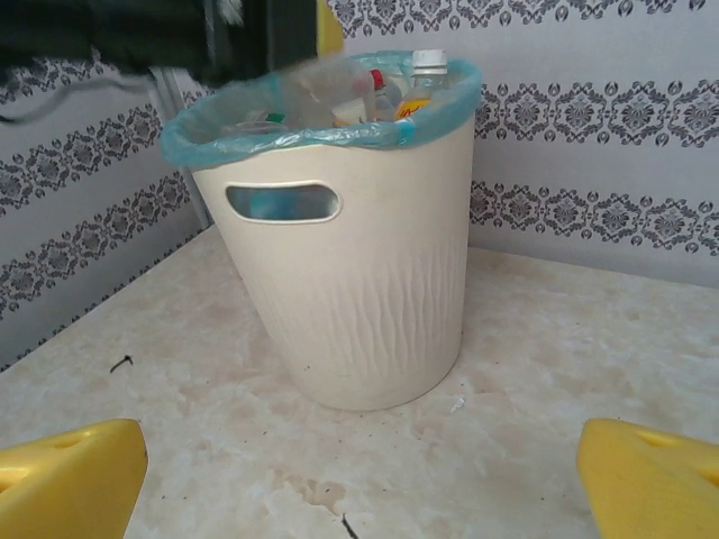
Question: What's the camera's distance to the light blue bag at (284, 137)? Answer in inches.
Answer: 11 in

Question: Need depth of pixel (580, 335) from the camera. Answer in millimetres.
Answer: 507 mm

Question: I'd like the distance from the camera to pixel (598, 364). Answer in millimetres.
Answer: 472 mm

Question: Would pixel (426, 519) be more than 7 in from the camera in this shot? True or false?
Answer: True

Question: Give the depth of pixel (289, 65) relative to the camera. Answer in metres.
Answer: 0.26 m

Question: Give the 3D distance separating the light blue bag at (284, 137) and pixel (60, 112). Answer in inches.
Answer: 24 in

